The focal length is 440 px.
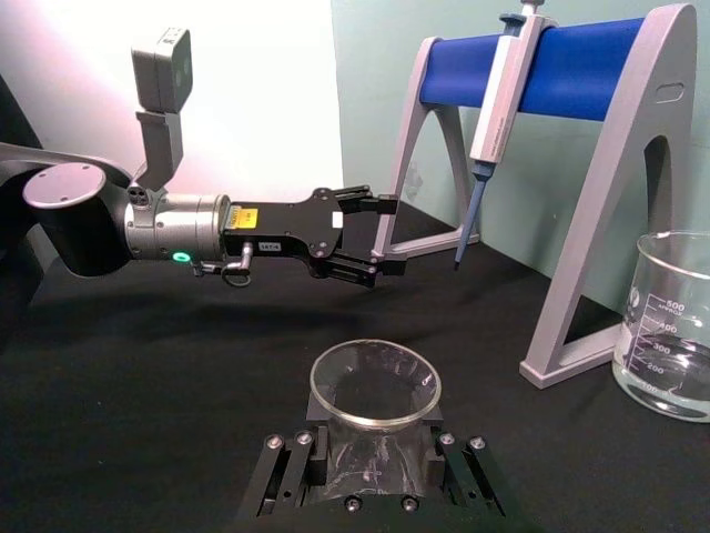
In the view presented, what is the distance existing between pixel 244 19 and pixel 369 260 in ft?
2.67

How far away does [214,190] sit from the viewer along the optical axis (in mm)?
1052

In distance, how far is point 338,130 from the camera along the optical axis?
108.5 cm

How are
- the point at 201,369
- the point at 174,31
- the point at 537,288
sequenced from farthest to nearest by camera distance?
1. the point at 537,288
2. the point at 201,369
3. the point at 174,31

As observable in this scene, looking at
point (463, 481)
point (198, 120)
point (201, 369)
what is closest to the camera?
point (463, 481)

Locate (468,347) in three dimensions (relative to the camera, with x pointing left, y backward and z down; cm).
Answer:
(-11.0, -41.2, 7.6)

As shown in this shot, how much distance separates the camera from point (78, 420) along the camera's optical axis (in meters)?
0.35

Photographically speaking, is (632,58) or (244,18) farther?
(244,18)

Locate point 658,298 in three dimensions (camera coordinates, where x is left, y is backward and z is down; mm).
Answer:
(-212, -300, 22)

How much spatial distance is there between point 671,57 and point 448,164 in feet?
1.36

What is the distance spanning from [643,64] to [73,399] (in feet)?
1.64

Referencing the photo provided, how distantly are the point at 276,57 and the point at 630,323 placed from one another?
905 mm

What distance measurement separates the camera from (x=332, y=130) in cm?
107.9

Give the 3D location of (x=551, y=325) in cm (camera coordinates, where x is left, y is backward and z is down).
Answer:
(-15.8, -34.5, 4.7)

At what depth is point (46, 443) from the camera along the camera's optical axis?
0.33m

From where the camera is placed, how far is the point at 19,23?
31.84 inches

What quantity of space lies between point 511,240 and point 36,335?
22.78 inches

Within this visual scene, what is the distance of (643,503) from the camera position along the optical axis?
0.860ft

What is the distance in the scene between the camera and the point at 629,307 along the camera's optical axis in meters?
0.33

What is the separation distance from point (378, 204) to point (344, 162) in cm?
74.2

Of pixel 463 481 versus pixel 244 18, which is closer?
pixel 463 481

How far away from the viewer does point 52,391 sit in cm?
38.3

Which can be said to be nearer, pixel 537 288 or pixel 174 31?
pixel 174 31
